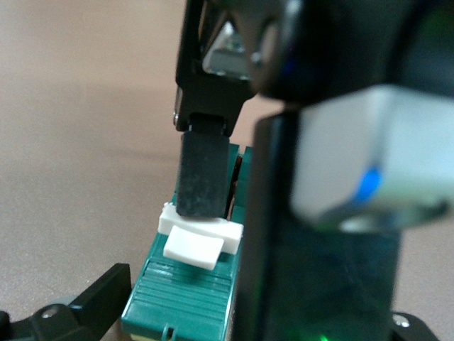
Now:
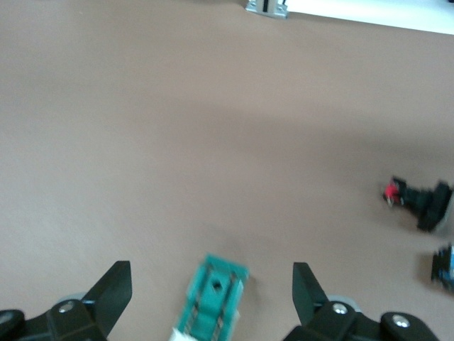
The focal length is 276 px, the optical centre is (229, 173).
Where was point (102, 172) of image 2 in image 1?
[49, 97]
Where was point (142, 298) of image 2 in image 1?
[105, 214]
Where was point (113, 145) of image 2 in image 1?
[65, 76]
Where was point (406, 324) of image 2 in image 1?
on the gripper
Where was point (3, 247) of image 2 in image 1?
out of view
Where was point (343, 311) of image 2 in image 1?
on the gripper
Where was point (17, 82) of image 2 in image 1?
out of view
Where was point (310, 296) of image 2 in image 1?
on the gripper
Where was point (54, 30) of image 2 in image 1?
out of view
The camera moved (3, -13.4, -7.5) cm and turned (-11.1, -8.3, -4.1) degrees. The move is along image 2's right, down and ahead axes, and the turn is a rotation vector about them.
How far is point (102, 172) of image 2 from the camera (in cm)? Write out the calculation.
Match in image 1: (49, 97)
Lens distortion: small
Without the rotation = (49, 97) rotated by (11.1, 8.3, 4.1) degrees = (98, 33)
Parallax in y = 33 − 172 = -139 px
Pixels from centre = 33 − 173 = -140 px
Depth = (focal length × move down − pixels from centre × move ahead) ÷ parallax = (276 × (-13.4) − (-140) × (-7.5)) ÷ (-139) = (-3698.4 − 1050) ÷ (-139) = -4748.4 ÷ (-139) = 34.2 cm
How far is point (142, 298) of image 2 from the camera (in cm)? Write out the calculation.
Match in image 1: (105, 214)
Lens distortion: small
Without the rotation = (105, 214) rotated by (11.1, 8.3, 4.1) degrees = (151, 152)
Parallax in y = 152 − 298 = -146 px
Pixels from centre = 152 − 173 = -21 px
Depth = (focal length × move down − pixels from centre × move ahead) ÷ parallax = (276 × (-13.4) − (-21) × (-7.5)) ÷ (-146) = (-3698.4 − 157.5) ÷ (-146) = -3855.9 ÷ (-146) = 26.4 cm
